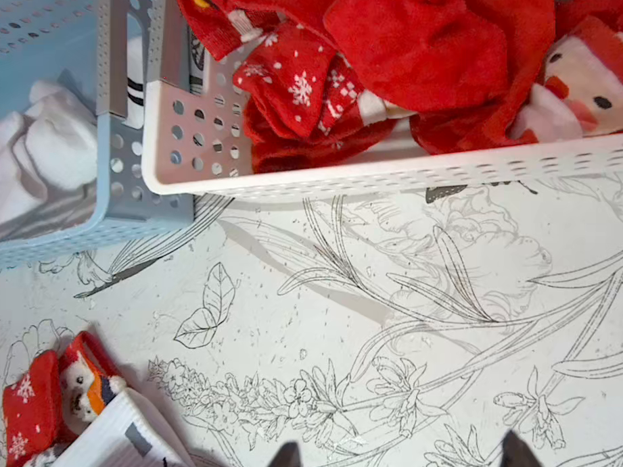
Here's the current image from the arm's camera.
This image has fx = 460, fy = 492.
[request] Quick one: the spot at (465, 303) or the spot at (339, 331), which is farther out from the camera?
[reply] spot at (339, 331)
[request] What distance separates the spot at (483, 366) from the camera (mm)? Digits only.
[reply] 250
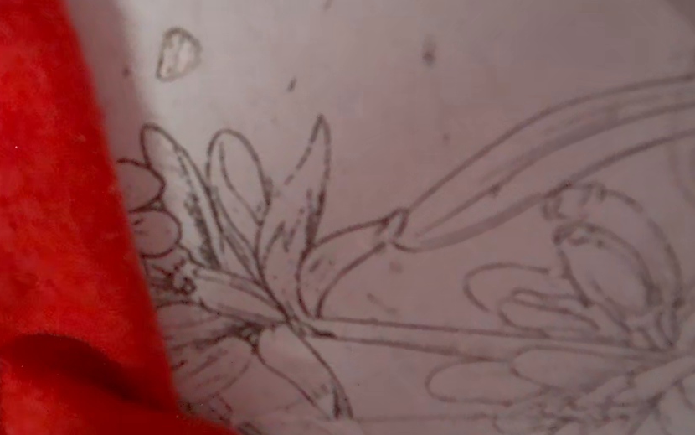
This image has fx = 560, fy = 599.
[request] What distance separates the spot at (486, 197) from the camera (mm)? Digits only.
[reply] 83
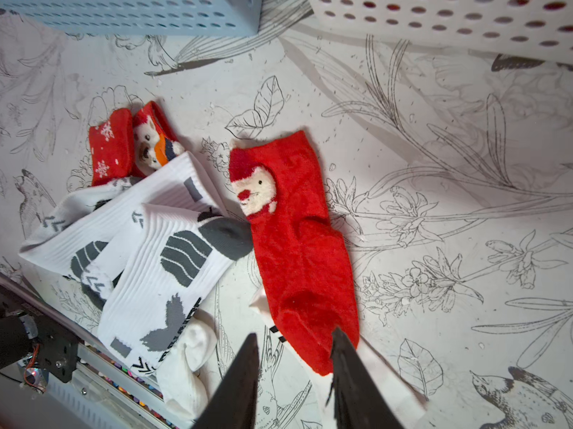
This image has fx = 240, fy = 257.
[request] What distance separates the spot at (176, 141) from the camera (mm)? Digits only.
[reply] 260
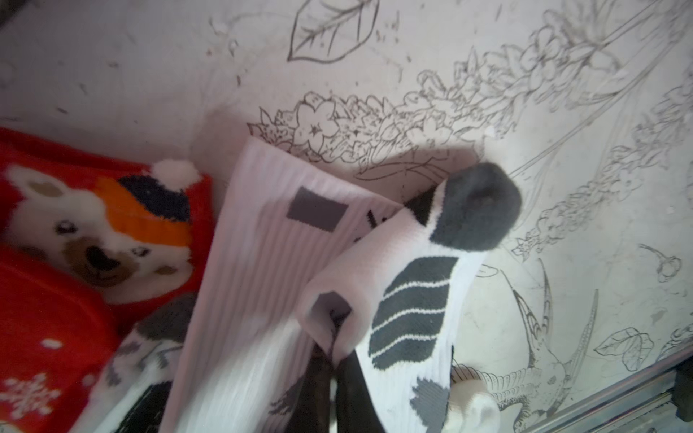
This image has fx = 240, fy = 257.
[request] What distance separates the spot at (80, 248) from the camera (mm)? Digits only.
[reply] 90
